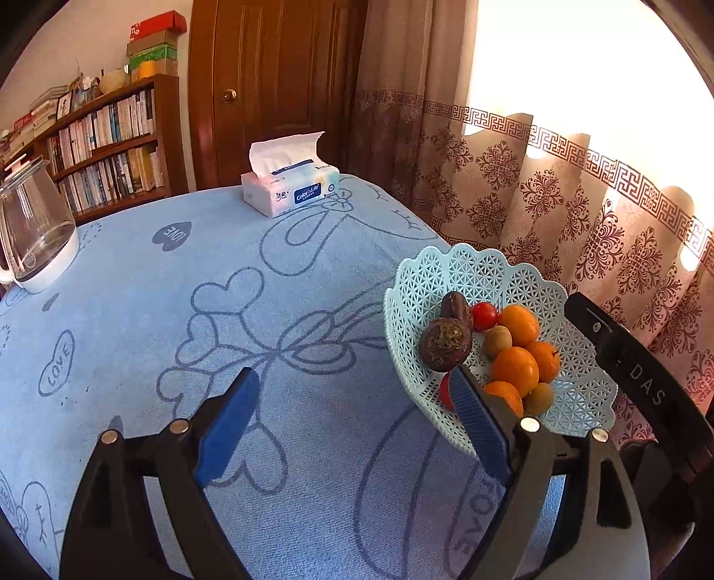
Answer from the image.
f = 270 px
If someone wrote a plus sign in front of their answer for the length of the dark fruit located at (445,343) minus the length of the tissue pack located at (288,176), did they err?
yes
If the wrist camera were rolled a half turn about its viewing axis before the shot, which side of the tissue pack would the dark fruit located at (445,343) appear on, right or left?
left
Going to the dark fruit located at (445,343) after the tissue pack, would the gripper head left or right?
right
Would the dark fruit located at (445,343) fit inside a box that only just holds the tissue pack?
yes
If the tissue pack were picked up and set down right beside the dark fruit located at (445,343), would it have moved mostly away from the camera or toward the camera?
toward the camera
